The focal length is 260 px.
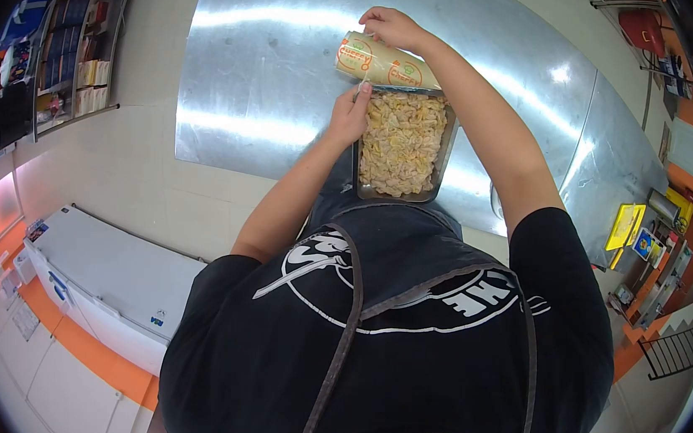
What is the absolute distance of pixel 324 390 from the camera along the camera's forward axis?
154 millimetres

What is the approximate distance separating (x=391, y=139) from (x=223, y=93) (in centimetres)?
43.1

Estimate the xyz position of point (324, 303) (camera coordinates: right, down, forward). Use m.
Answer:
(-0.020, 0.077, 0.217)

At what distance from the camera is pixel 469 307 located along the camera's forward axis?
0.625 feet

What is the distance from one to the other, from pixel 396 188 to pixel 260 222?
0.34 m

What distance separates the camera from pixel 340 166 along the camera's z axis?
0.68 m

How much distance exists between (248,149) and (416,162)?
41.8 centimetres

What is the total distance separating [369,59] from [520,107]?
43.8cm

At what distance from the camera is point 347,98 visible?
42.9 centimetres

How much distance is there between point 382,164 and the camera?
57.7cm

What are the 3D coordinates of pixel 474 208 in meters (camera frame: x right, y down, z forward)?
(0.373, -0.023, 0.685)

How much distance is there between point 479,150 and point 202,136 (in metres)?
0.65

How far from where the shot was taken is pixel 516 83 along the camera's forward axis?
19.83 inches

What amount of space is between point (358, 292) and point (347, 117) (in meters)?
0.32

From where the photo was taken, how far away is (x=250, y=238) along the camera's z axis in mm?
423

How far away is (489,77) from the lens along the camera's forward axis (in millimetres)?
505

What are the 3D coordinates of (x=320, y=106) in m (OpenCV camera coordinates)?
(-0.061, -0.259, 0.566)

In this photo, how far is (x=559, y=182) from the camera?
61.4 centimetres
